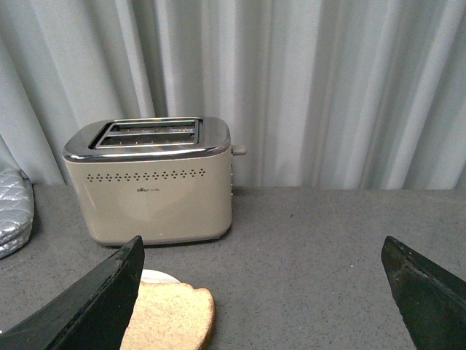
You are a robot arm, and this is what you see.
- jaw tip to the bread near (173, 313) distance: 0.311 m
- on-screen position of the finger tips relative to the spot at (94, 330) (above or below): above
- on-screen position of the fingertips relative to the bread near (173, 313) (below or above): above
